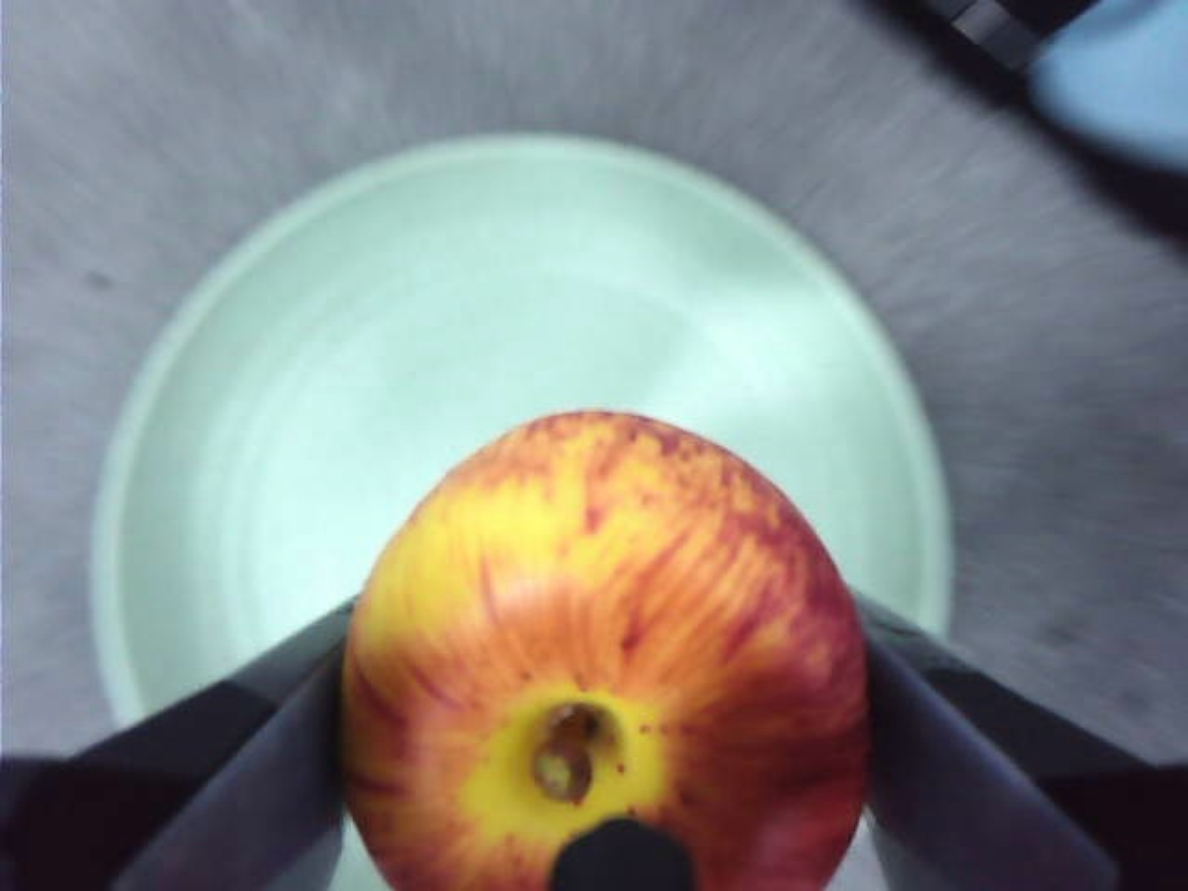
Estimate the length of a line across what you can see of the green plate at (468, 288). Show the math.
True span ≈ 20.2 cm
Opposite edges: (110, 451), (900, 363)
Span in the image = sqrt((900 - 110)^2 + (451 - 363)^2) = 795 px
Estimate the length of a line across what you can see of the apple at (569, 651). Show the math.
True span ≈ 6.0 cm
Opposite edges: (346, 651), (864, 651)
Span in the image = 864 - 346 = 518 px
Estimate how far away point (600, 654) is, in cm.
8.6
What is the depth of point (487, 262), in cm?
23.6
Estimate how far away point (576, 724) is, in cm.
9.1
